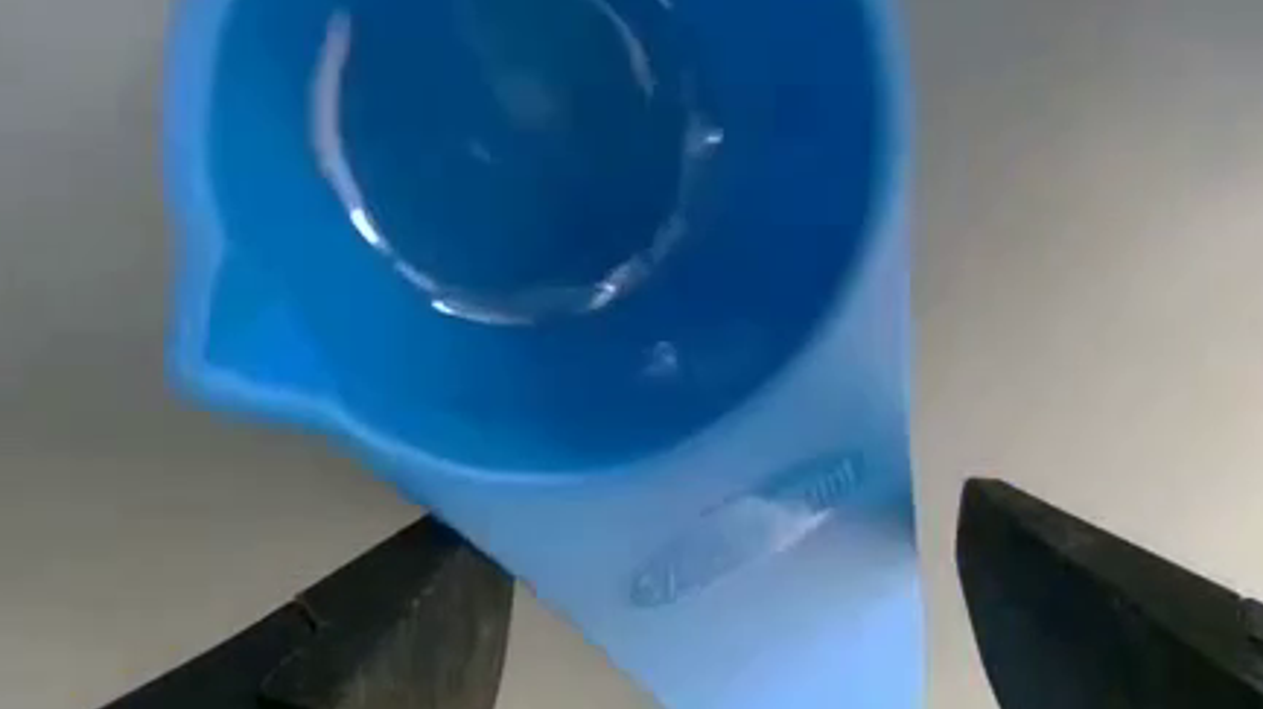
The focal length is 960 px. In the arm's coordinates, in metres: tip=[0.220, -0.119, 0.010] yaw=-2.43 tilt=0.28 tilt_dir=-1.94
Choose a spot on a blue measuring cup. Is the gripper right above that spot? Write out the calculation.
Blue measuring cup: pixel (538, 74)
Spot straight below the gripper: (764, 533)
Offset right in the picture ≈ -0.024 m
Offset up in the picture ≈ 0.051 m
Picture right, in the arm's axes = (cos(yaw), sin(yaw)) = (cos(-2.43), sin(-2.43)) = (-0.757, -0.653)
Picture up, in the arm's axes = (-sin(yaw), cos(yaw)) = (0.653, -0.757)
Move = offset right × picture right + offset up × picture up = -0.024 × (-0.757, -0.653) + 0.051 × (0.653, -0.757) = (0.051, -0.023) m
Goal = tip + move = (0.220, -0.119) + (0.051, -0.023) = (0.271, -0.142) m
Length of the move = √(0.051² + (-0.023)²) = 0.056 m
Lined up (within 0.02 m)? 0.056 ≥ 0.02, so no
